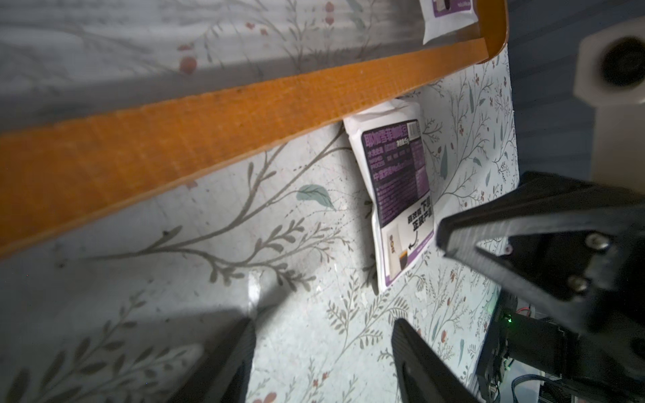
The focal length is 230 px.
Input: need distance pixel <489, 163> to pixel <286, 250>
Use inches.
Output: 13.3in
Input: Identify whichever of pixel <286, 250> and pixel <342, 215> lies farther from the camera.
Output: pixel <342, 215>
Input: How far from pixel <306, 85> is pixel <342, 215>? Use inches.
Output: 2.8in
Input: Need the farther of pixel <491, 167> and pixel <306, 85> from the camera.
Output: pixel <491, 167>
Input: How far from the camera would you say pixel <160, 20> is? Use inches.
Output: 2.9in
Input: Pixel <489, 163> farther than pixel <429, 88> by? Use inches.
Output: 4.6in
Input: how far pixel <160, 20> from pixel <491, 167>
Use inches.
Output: 15.5in
